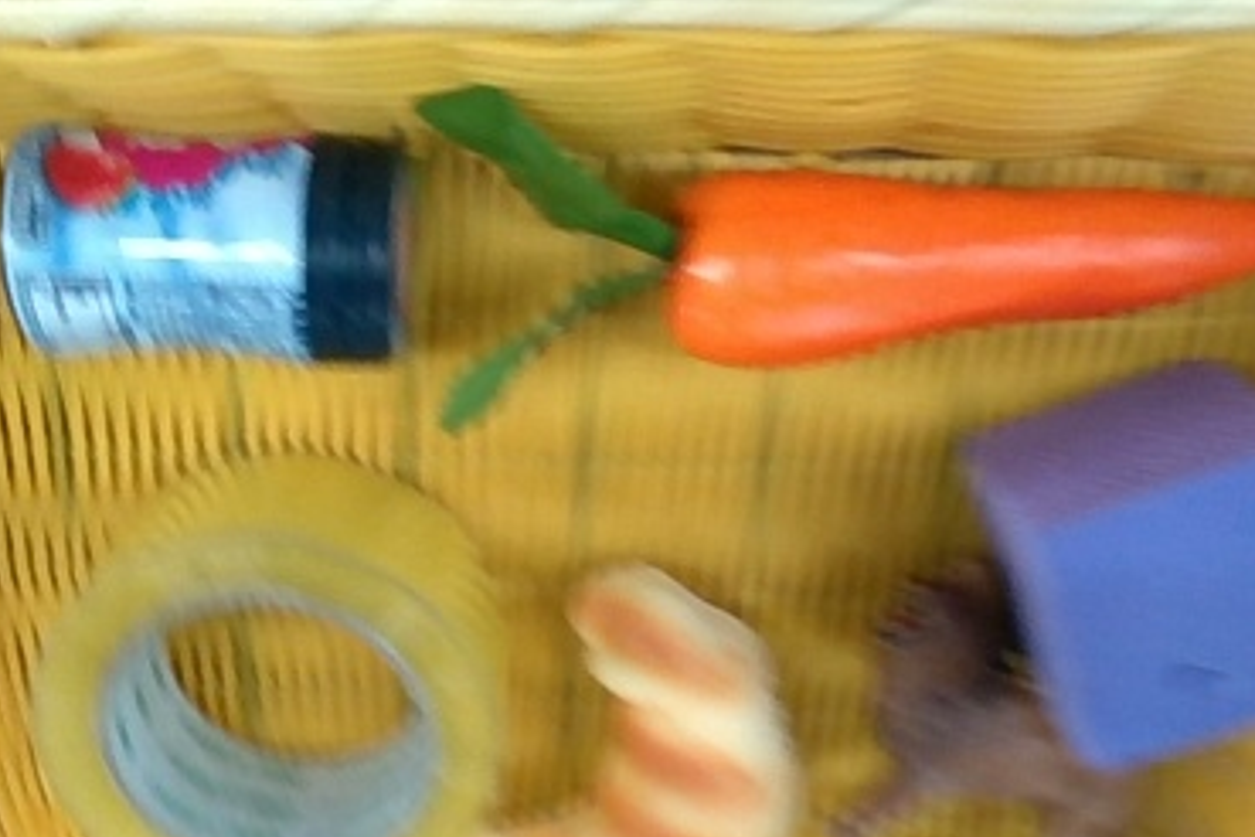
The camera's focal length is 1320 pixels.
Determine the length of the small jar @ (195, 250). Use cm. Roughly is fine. 8cm end to end.
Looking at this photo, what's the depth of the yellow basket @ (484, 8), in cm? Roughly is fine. I'd say 22cm.
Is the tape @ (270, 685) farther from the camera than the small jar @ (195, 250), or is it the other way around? Looks like the tape.
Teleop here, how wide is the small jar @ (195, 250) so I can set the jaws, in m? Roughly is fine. About 0.04m across.
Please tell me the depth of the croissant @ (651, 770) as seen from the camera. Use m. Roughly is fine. It's roughly 0.34m from the lens.
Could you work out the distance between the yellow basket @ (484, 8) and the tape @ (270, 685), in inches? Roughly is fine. Roughly 8in in a straight line.
